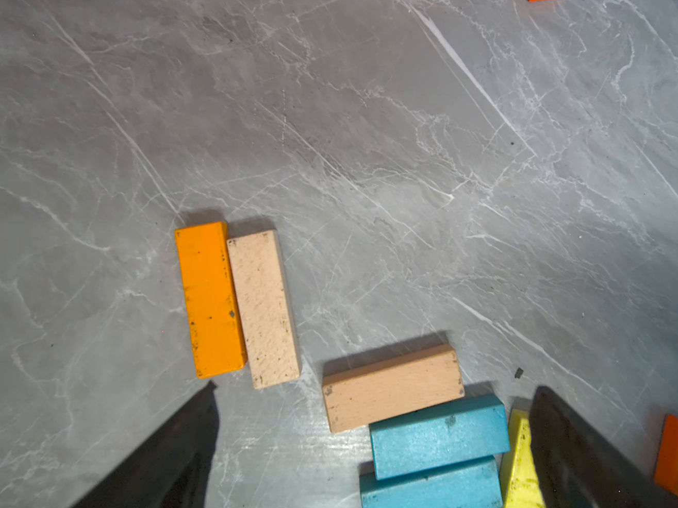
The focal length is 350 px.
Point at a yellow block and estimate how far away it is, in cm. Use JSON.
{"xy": [519, 494], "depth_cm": 22.5}
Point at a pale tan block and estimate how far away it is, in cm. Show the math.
Pixel: (255, 253)
Edge pixels: (240, 314), (288, 305)
Apparent span = √((288 - 240)² + (314 - 305)²) = 49 px
Actual span ≈ 2.9 cm
Depth = focal length × actual span / apparent span = 350 × 2.9 / 49 = 20.7 cm
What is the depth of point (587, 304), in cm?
25.1
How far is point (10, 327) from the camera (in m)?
0.215
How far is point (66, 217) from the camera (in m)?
0.221
